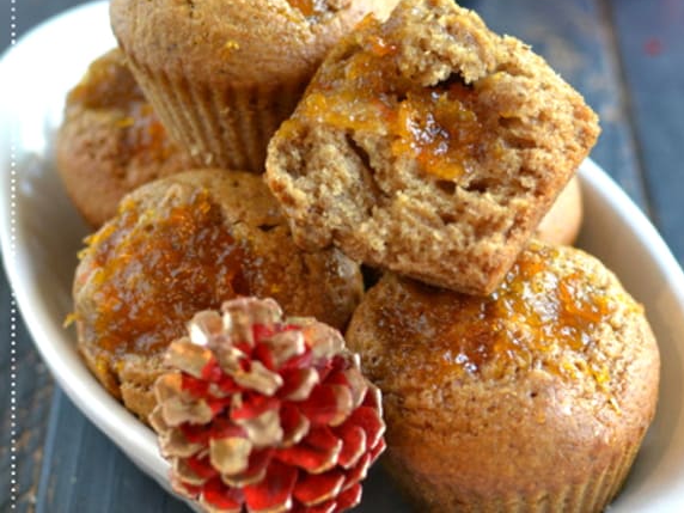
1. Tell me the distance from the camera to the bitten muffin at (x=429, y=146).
0.314 m
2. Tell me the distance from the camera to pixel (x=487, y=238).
0.306 m
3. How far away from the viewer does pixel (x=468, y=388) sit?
0.315 m
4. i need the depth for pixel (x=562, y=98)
0.321 m
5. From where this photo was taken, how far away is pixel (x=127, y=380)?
0.340 m
